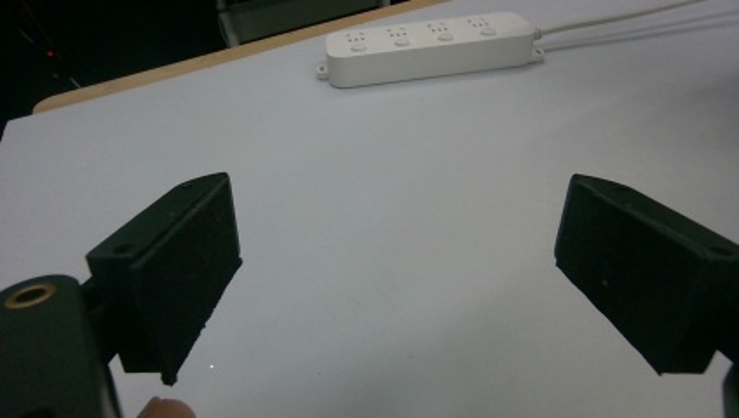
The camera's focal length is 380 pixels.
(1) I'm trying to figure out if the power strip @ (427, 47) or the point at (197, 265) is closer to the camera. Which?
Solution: The point at (197, 265).
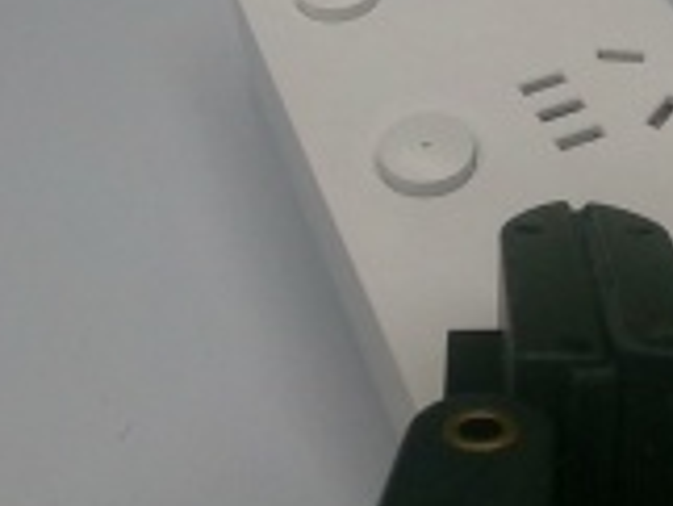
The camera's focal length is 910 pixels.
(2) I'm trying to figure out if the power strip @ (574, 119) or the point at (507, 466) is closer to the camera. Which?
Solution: The point at (507, 466).
